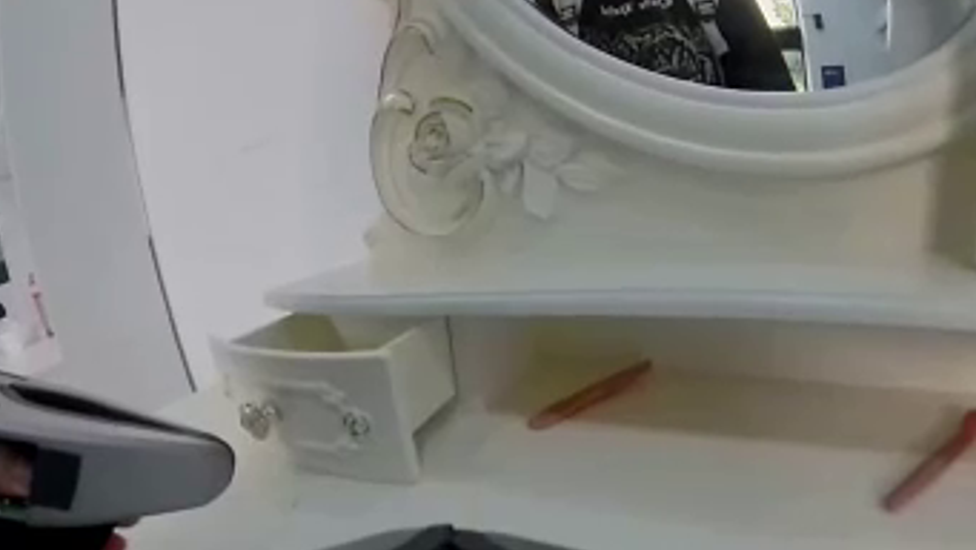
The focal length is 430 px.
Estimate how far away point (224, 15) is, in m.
0.450
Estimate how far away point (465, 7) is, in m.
0.273
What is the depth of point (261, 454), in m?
0.270
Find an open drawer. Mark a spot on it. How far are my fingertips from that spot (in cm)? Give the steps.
Where the fingertips would meet: pixel (445, 529), depth ≈ 10.7 cm
Open drawer: pixel (336, 399), depth ≈ 21.2 cm
Forward = object depth - fingertip depth = 21.2 - 10.7 = 10.5 cm
Right of the fingertips ≈ -6.2 cm
Down from the fingertips ≈ -1.6 cm
Total distance = √(forward² + right² + down²) = √(10.5² + (-6.2)² + (-1.6)²) = 12.3 cm
